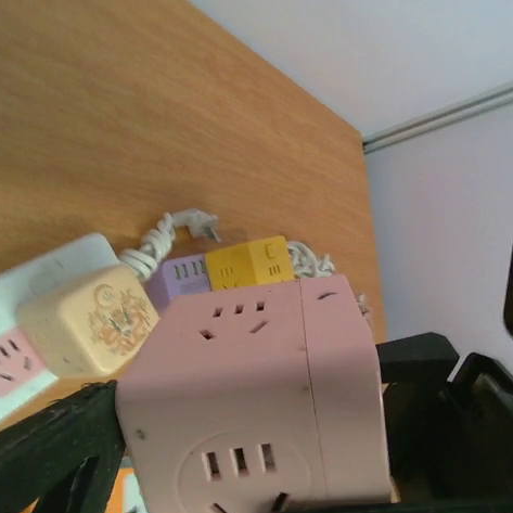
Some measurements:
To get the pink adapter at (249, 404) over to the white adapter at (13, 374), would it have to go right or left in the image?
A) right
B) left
B
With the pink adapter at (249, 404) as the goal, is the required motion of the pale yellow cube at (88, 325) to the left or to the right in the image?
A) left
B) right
B
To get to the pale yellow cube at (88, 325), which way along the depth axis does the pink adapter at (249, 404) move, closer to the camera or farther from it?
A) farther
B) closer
A
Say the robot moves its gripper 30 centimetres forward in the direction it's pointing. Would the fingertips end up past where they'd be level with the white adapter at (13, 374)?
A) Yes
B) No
A
